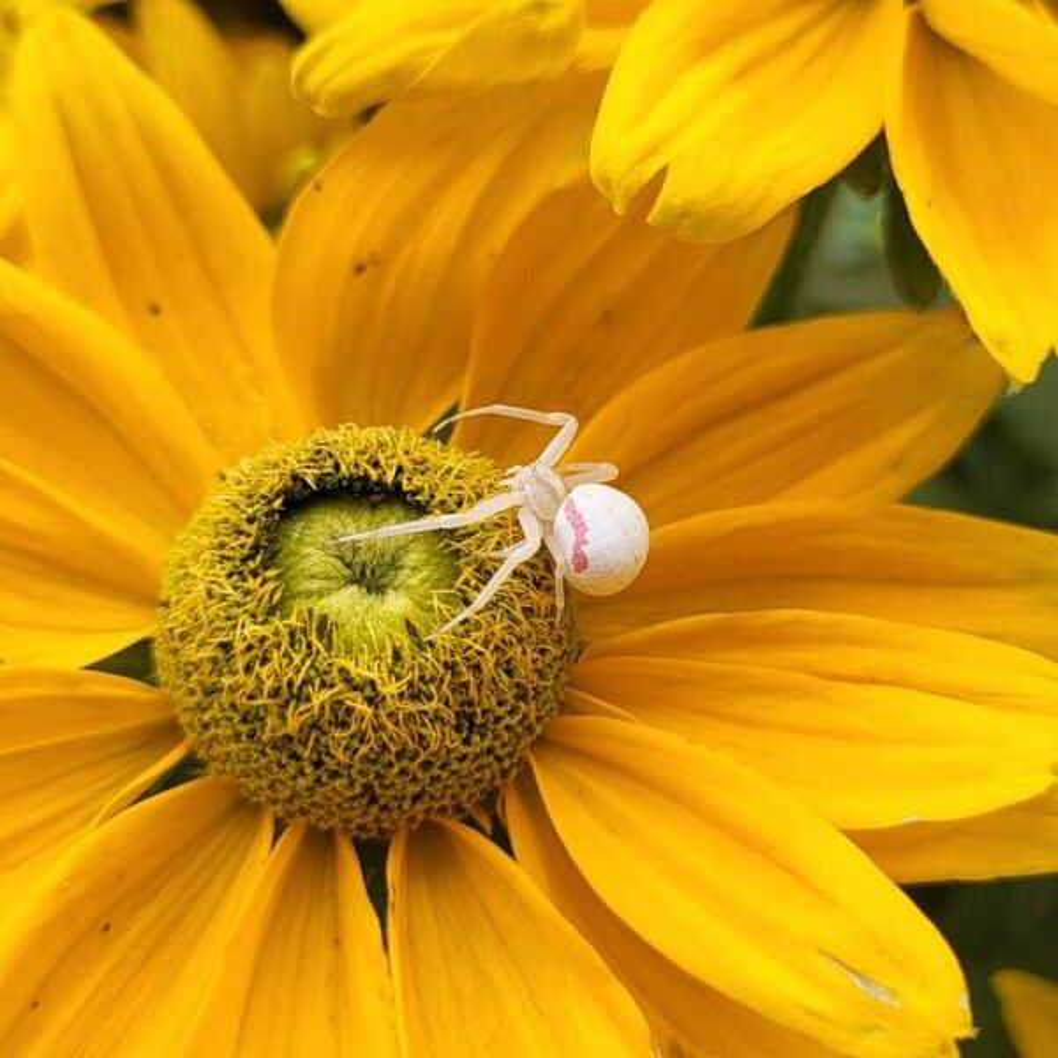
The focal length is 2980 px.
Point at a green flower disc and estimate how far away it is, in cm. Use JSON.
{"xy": [357, 635], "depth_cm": 14.6}
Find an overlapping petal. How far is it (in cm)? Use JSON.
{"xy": [147, 226], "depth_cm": 16.4}
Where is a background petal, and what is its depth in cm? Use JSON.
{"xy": [796, 415], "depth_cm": 16.0}
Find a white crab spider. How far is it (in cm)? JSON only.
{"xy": [551, 517], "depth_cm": 15.3}
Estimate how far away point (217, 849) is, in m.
0.153
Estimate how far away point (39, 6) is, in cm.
16.4
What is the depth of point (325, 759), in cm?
14.8
